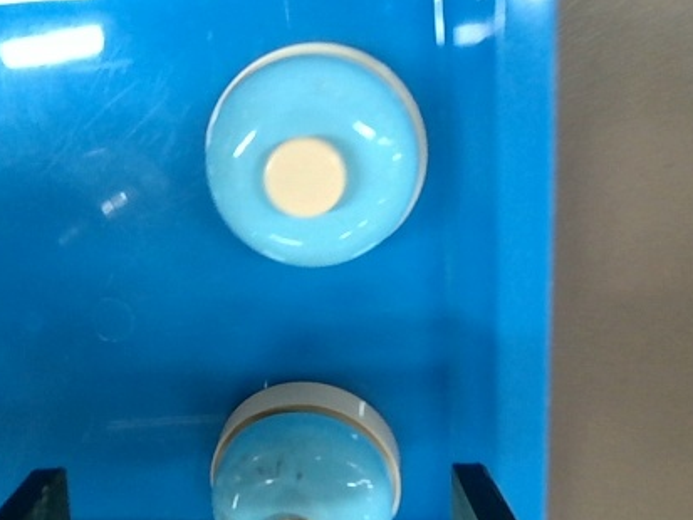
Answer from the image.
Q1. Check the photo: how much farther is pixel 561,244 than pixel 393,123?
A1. About 38 mm

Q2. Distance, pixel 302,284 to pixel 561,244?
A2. About 82 mm

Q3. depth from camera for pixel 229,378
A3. About 225 mm

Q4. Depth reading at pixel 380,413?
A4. About 225 mm

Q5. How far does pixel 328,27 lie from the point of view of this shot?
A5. About 188 mm

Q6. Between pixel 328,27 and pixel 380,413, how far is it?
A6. About 127 mm

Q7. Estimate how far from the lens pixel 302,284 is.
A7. About 212 mm

